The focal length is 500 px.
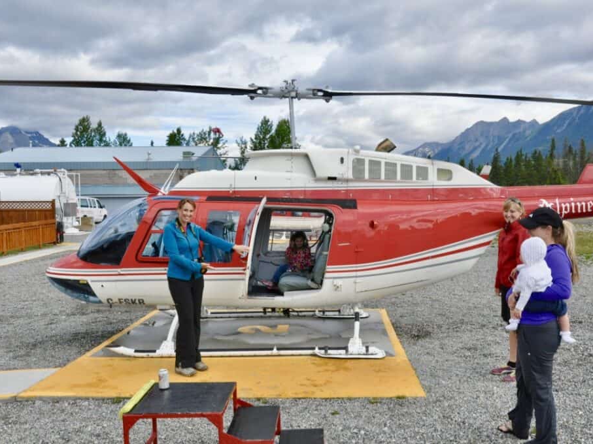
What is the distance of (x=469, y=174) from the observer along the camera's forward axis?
769 centimetres

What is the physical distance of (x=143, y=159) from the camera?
142 feet

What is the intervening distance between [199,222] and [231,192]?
0.84 m

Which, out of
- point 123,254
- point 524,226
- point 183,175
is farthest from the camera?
point 183,175

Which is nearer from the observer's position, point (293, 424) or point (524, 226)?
point (524, 226)

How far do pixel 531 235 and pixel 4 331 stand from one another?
7.87 meters

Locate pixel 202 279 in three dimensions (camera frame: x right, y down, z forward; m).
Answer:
(-1.09, 0.66, 5.76)

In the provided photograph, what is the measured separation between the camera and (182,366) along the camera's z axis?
18.9 ft

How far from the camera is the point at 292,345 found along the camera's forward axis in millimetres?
6837

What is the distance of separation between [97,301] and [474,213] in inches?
205

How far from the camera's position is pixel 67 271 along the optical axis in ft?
22.0

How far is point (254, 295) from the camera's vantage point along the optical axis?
6.57m

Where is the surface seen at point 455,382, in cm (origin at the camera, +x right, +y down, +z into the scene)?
(172, 173, 530)

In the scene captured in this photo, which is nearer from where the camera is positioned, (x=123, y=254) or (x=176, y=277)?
(x=176, y=277)

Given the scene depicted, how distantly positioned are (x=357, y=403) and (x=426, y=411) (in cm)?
66

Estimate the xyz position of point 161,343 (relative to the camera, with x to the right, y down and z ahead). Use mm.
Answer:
(-1921, 1723, 7104)

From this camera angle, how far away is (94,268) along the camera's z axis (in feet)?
21.6

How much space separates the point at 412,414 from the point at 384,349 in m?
2.00

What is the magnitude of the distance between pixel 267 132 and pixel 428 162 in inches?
2168

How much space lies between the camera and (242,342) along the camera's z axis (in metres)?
7.01

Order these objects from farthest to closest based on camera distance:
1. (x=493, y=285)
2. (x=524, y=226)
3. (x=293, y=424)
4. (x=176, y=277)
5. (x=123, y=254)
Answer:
(x=493, y=285) > (x=123, y=254) > (x=176, y=277) > (x=293, y=424) > (x=524, y=226)

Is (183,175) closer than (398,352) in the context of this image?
No

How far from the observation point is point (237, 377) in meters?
5.65
